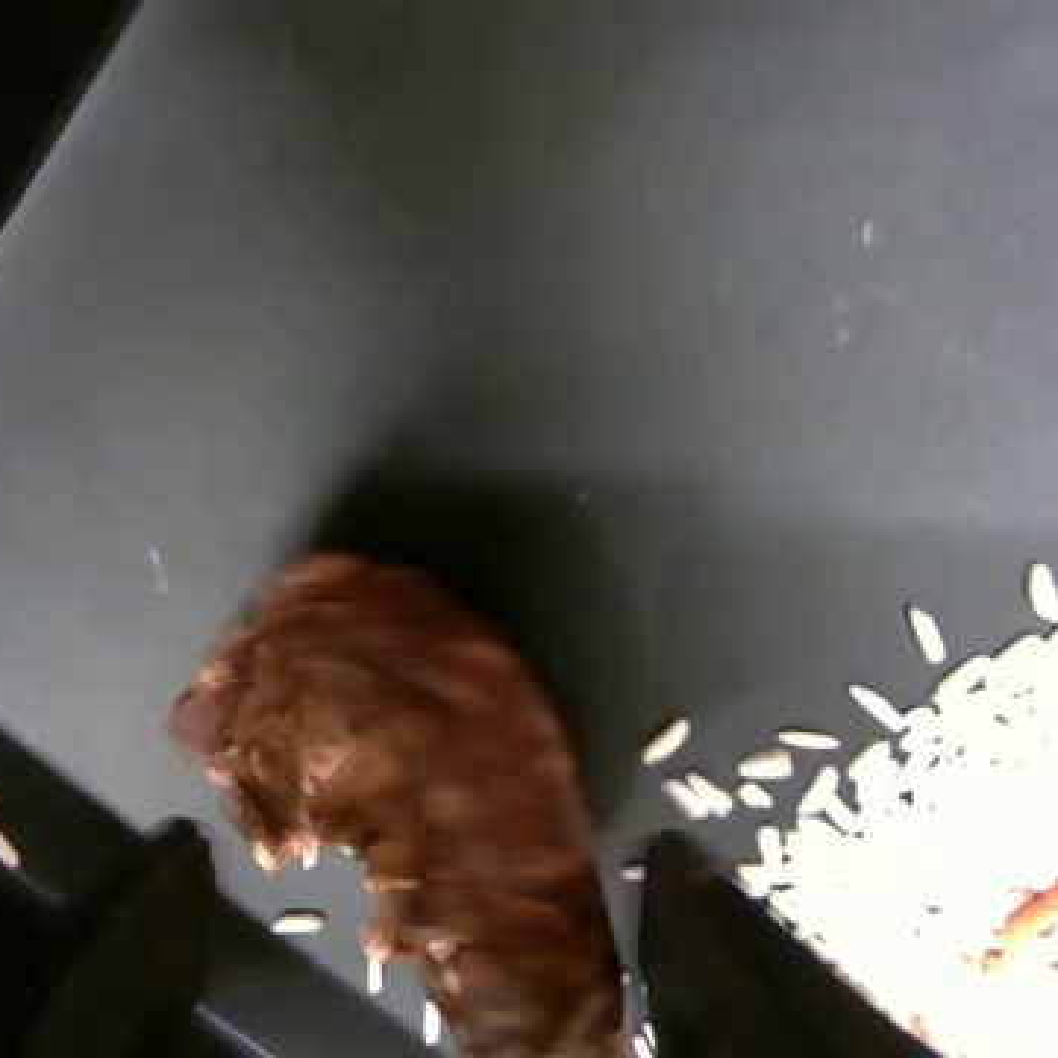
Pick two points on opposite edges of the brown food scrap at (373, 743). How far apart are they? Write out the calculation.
Physical span ≈ 5.2 cm
Opposite edges: (240, 618), (618, 975)
Apparent span = sqrt((618 - 240)^2 + (975 - 618)^2) = 520 px
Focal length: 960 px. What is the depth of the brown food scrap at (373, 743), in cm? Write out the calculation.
Depth = focal length * physical span / apparent span = 960 * 5.2 / 520 = 9.6 cm
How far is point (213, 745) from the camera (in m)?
0.096
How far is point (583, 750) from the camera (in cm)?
11.0
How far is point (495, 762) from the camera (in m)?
0.092
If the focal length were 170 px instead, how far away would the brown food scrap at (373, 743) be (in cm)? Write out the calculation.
Depth = focal length * physical span / apparent span = 170 * 5.2 / 520 = 1.7 cm
